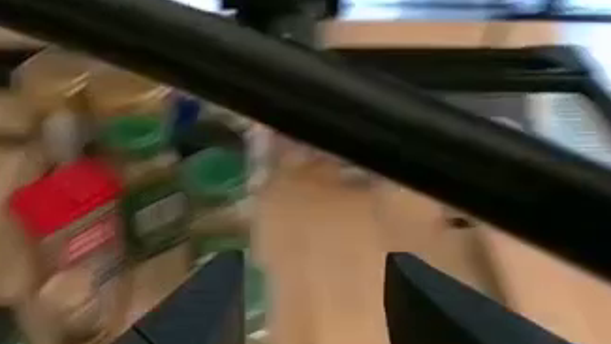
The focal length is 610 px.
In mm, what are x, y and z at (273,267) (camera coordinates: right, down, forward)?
(-25, 73, 462)

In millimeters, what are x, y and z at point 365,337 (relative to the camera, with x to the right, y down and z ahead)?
(40, 113, 417)

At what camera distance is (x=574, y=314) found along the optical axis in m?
0.386

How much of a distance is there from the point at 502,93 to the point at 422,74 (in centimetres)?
8.8

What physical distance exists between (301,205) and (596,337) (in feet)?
0.789

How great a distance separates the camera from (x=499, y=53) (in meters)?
0.734

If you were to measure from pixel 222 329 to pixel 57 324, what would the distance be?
31.9cm

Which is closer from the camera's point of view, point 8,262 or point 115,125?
point 115,125

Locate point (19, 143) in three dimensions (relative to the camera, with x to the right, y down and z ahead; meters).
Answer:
(-0.277, -0.027, 0.569)

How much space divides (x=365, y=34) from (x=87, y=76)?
16.26 inches

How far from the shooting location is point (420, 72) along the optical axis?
0.692 meters

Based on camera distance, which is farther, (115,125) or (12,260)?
(12,260)

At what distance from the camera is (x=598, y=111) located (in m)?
0.656

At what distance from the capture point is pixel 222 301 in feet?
0.269

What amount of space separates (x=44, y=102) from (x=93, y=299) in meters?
0.170

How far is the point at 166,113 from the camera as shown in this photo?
1.409 feet

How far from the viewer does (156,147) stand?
408mm

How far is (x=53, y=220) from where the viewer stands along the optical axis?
0.374 m

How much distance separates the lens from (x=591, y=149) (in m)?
0.599

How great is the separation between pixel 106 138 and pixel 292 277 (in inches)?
6.68
